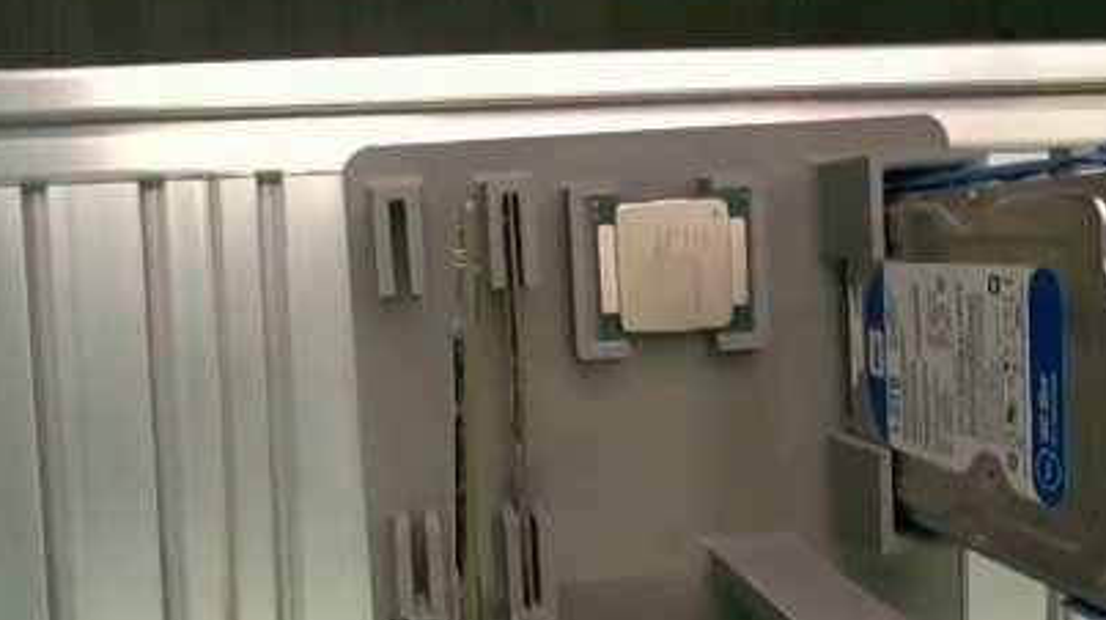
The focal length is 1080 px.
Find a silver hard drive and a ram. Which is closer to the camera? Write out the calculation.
Silver hard drive: at (1016, 399), depth: about 27.2 cm
Ram: at (514, 399), depth: about 36.0 cm
Compare the depths: 27.2 < 36.0
Closer: silver hard drive
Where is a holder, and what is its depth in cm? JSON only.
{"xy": [643, 561], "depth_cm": 37.1}
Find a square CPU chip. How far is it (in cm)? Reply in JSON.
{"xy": [676, 261], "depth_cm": 35.1}
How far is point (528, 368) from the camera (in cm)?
36.3
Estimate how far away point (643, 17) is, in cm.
120.6
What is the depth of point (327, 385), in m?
0.371
